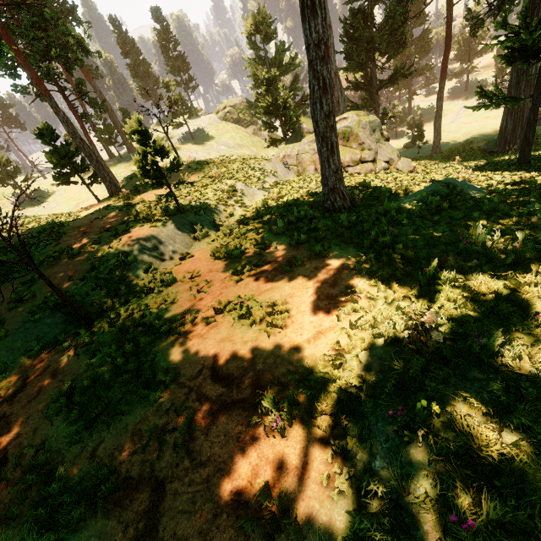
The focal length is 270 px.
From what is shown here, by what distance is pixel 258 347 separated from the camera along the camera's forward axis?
17.1 feet

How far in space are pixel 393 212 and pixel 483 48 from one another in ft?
230

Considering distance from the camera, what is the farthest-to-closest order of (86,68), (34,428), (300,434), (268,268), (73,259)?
(86,68)
(73,259)
(268,268)
(34,428)
(300,434)

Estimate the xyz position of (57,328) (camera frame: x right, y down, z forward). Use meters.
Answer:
(-5.83, 1.58, 7.39)

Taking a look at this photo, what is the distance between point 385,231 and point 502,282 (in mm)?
3033

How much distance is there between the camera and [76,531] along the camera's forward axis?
344cm

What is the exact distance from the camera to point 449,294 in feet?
15.4

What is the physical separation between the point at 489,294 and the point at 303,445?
388 cm

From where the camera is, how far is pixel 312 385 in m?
4.20

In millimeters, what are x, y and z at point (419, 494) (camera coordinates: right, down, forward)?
(1316, 1973, 2387)

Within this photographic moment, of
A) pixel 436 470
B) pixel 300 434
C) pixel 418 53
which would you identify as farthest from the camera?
pixel 418 53

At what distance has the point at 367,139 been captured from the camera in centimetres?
1766

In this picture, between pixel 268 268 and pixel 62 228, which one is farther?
pixel 62 228

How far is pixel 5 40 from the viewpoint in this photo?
14.2m

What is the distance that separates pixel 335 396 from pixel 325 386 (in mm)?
245

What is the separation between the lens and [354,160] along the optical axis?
17.7 meters

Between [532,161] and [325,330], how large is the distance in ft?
52.4

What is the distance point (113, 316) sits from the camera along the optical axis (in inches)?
286

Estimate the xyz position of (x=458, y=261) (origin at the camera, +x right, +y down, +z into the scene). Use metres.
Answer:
(3.84, -0.18, 5.52)

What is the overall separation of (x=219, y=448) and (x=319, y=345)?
2247mm

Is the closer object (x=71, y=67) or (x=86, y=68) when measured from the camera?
(x=71, y=67)

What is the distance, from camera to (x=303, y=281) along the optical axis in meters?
6.56

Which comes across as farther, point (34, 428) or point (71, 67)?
point (71, 67)
